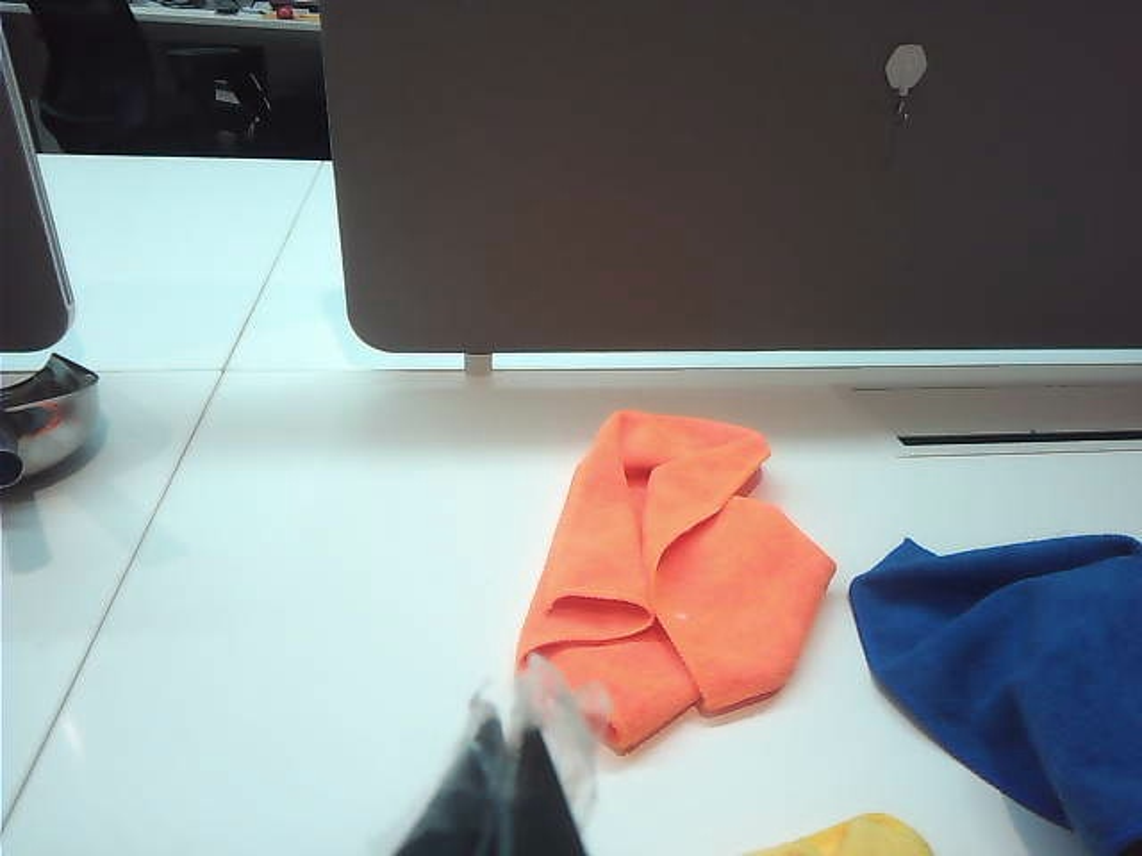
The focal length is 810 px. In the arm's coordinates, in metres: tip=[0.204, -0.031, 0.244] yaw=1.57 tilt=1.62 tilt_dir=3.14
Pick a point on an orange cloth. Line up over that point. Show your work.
Orange cloth: pixel (680, 592)
Spot straight below the gripper: below the image
Gap right in the image ~ 0.066 m
Gap up in the image ~ 0.286 m
Image right, in the arm's axes = (cos(yaw), sin(yaw)) = (cos(1.57), sin(1.57)) = (0.001, 1.000)
Image up, in the arm's axes = (-sin(yaw), cos(yaw)) = (-1.000, 0.001)
Move = gap right * image right + gap up * image up = 0.066 * (0.001, 1.000) + 0.286 * (-1.000, 0.001) = (-0.286, 0.066) m
Target = tip + move = (0.204, -0.031) + (-0.286, 0.066) = (-0.082, 0.035) m
Distance to move = sqrt((-0.286)**2 + 0.066**2) = 0.294 m
Lined up before the move (within 0.02 m)? 0.294 >= 0.02, so no
